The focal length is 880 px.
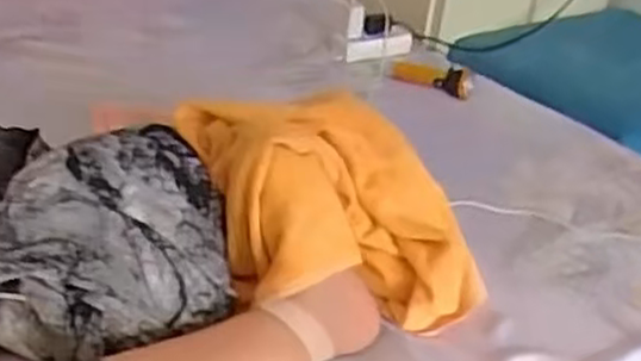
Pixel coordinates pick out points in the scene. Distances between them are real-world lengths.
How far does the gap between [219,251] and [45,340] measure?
17.0cm

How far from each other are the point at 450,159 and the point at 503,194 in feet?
0.522

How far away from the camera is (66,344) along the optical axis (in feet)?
2.366

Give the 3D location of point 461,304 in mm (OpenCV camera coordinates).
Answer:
(131, 115, 813)

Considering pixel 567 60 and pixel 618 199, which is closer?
pixel 618 199

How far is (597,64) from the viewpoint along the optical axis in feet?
4.998

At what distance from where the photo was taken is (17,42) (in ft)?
4.019

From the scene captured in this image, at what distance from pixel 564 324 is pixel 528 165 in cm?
32.8

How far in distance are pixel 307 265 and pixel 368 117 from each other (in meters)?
0.193

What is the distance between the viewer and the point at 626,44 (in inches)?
60.31

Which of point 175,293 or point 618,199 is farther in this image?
point 618,199

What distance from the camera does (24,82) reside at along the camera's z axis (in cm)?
119.7

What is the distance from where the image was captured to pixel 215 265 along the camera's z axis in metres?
0.794

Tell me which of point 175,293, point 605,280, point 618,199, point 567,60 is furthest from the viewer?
point 567,60

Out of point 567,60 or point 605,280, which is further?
point 567,60

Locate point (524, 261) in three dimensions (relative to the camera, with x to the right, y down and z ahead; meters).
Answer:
(0.215, 0.086, 0.927)

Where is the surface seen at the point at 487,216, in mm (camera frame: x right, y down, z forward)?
(187, 40, 982)

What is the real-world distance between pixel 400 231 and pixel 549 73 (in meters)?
0.779

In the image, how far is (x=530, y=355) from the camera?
0.808m

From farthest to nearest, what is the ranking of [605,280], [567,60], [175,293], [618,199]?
[567,60] → [618,199] → [605,280] → [175,293]

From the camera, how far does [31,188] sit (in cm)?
78.7

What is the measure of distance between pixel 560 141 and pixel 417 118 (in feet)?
0.627

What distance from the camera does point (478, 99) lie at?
1.219 meters
